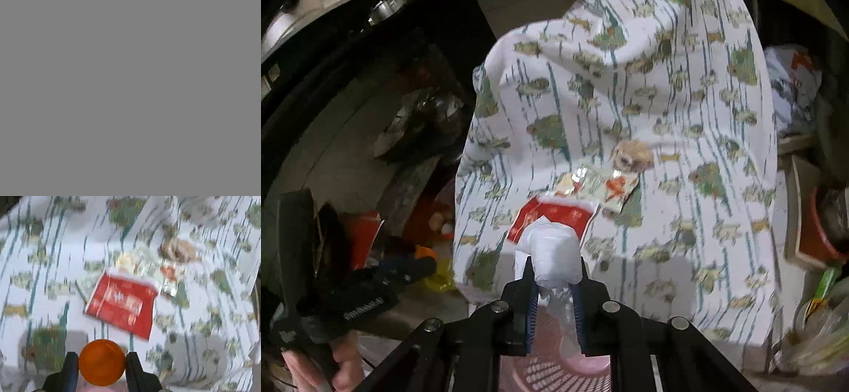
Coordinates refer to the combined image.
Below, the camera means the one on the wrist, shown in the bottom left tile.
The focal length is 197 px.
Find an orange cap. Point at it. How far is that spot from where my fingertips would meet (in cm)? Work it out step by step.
Where the fingertips would meet: pixel (101, 357), depth ≈ 13.1 cm
Orange cap: pixel (102, 362), depth ≈ 11.8 cm
Ahead = object depth - fingertip depth = 11.8 - 13.1 = -1.3 cm
Right of the fingertips ≈ 0.1 cm
Down from the fingertips ≈ 0.0 cm
Straight-line distance = √(ahead² + right² + down²) = √((-1.3)² + 0.1² + 0.0²) = 1.3 cm
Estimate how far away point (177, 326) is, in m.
0.330
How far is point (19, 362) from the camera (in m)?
0.252
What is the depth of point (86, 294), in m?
0.323
